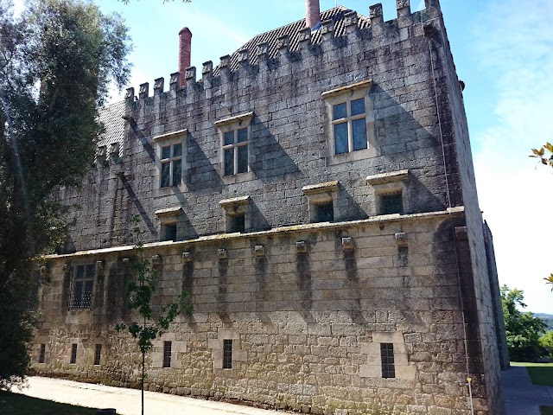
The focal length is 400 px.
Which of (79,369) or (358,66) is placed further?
(79,369)

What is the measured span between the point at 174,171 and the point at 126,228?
2.89 metres

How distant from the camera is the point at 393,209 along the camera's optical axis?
1066 cm

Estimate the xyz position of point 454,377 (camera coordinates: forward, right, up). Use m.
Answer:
(8.90, 3.95, -3.75)

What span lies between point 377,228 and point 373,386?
3831 millimetres

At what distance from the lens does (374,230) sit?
1041 centimetres

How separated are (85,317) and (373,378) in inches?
422

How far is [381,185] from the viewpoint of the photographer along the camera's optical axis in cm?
1067

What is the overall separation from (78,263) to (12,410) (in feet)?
23.8

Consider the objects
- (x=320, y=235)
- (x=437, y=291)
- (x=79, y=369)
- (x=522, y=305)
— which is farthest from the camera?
(x=522, y=305)

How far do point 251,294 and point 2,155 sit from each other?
26.0 feet

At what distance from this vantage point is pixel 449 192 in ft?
32.2

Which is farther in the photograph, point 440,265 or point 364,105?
point 364,105

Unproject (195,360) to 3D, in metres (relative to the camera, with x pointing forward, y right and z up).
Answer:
(12.31, -2.47, -4.69)

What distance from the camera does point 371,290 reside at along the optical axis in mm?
10180

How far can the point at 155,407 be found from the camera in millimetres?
10766

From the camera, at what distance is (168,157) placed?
14719 millimetres

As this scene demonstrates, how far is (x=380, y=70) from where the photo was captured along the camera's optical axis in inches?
448

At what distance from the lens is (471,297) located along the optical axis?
9.02m

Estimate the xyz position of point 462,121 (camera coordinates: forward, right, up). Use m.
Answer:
(13.68, 6.33, 2.92)

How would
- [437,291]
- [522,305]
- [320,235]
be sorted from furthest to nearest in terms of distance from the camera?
[522,305], [320,235], [437,291]

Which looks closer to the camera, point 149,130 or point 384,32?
point 384,32

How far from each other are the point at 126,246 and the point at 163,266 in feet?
6.66
